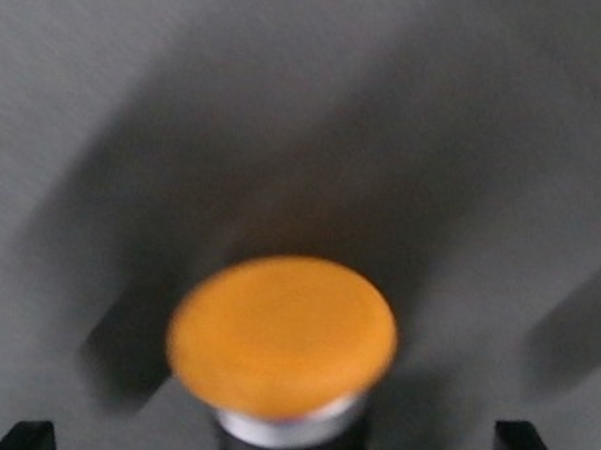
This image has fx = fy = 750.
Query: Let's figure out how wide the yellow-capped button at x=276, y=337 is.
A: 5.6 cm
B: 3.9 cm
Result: B
